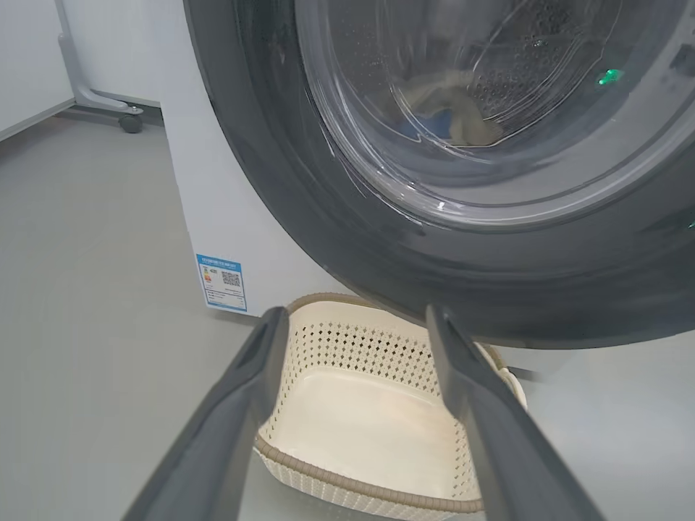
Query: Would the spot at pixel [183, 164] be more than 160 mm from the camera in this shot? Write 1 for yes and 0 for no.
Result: 1
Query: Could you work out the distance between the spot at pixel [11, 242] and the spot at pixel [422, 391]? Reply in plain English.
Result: The vector from the spot at pixel [11, 242] to the spot at pixel [422, 391] has a length of 753 mm.
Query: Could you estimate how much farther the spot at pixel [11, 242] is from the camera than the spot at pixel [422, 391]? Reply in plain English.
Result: The depth gap between the spot at pixel [422, 391] and the farther spot at pixel [11, 242] is 129 mm.
